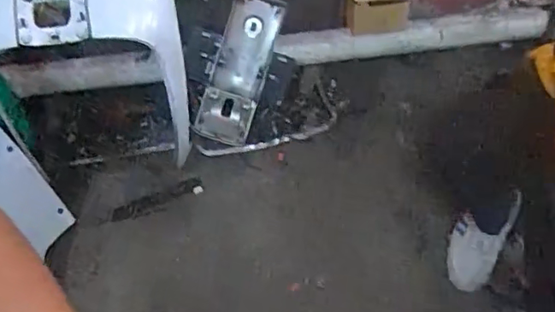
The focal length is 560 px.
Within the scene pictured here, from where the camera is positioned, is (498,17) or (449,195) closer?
(449,195)

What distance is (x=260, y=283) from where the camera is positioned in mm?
1385

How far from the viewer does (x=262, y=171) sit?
1450 mm

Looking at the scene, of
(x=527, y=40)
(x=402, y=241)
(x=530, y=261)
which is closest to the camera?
(x=530, y=261)

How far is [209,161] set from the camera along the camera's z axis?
143.4 cm

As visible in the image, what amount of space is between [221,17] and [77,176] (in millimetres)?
553

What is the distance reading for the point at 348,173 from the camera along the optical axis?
144.3 centimetres

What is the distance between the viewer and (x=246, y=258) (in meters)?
1.409

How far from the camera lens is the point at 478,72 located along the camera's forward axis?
143.5 cm

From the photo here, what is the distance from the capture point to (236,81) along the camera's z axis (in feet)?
4.749

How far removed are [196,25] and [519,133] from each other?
818 millimetres

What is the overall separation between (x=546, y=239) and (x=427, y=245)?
0.249 meters

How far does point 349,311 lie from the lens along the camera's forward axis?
1344 mm

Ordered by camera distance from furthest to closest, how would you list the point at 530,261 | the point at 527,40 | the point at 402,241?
the point at 527,40 → the point at 402,241 → the point at 530,261

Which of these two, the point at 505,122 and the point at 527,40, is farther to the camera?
the point at 527,40

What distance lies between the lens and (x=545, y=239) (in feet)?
4.031

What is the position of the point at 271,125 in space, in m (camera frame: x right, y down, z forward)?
(-0.016, -0.080, 1.459)

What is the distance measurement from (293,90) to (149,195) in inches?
18.23

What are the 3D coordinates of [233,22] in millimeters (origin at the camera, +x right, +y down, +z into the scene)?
(-113, -339, 1414)

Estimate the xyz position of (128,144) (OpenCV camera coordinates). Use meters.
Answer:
(-0.392, -0.032, 1.465)

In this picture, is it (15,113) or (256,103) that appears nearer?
(15,113)

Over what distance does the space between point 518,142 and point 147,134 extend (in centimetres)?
90.3

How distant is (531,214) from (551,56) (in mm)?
336
